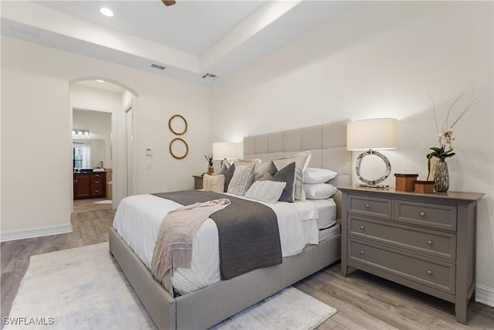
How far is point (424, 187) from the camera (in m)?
1.722
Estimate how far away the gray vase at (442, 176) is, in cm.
175.6
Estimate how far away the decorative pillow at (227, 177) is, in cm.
299.0
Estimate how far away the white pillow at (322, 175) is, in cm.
250.4
